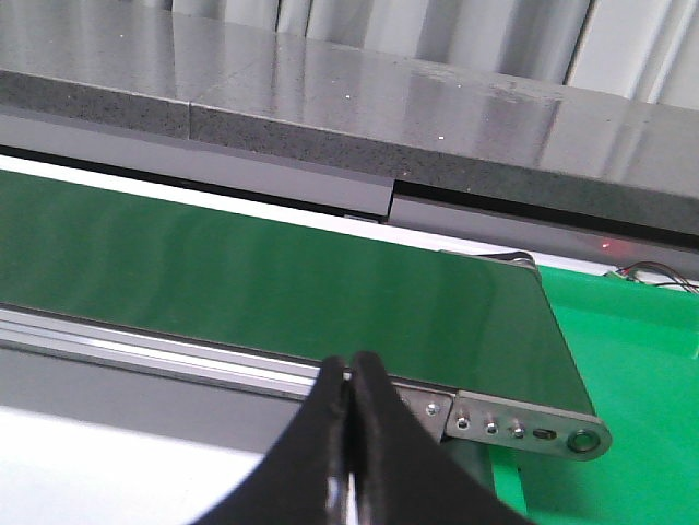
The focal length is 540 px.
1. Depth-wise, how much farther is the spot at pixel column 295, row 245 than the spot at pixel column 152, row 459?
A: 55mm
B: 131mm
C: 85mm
C
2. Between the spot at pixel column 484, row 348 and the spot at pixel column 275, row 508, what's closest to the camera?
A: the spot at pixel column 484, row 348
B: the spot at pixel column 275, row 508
B
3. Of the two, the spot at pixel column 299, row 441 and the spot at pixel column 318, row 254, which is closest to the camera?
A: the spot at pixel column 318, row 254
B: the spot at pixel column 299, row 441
B
